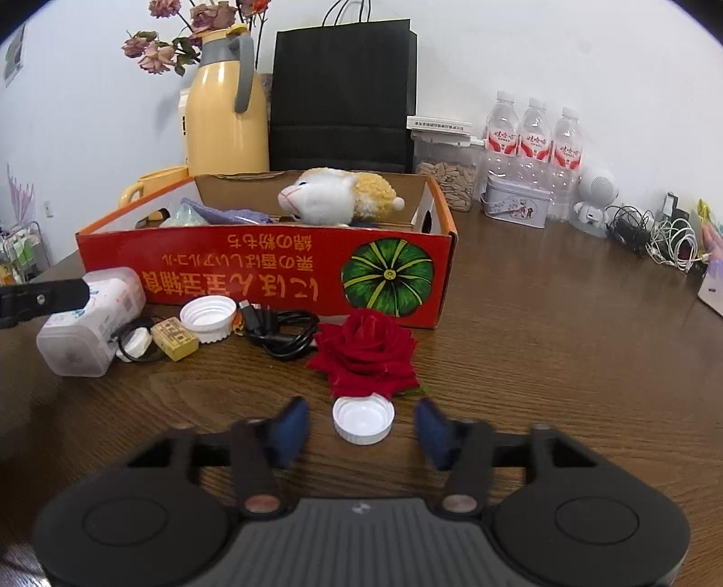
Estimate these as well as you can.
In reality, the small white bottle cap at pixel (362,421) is 2.9 cm wide.
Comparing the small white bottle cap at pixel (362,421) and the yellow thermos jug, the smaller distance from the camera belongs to the small white bottle cap.
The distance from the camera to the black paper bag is 45.2 cm.
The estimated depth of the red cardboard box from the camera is 20.7 cm.
